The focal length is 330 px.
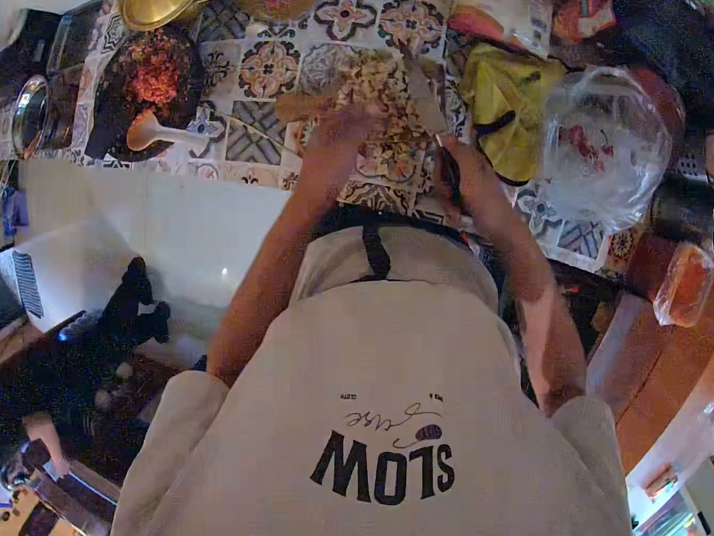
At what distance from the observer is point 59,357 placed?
1.162m

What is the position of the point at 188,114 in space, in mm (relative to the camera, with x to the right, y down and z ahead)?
(-259, -241, 416)

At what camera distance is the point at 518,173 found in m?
0.427

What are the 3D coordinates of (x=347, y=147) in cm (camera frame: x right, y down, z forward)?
(-1.3, -17.2, 44.2)

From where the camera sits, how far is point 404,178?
1.494ft

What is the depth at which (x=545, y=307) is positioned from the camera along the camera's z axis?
0.336 m

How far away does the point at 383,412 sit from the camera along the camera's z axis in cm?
21.0

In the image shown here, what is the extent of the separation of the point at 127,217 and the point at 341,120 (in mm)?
1456

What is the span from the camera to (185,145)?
1.497ft

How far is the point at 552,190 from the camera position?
1.427ft

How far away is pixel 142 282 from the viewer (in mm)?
1425

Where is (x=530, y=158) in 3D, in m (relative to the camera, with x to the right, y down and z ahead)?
(0.254, -0.164, 0.409)

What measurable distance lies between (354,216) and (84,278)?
5.221ft

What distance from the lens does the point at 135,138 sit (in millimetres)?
397

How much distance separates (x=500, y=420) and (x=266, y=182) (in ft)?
1.433
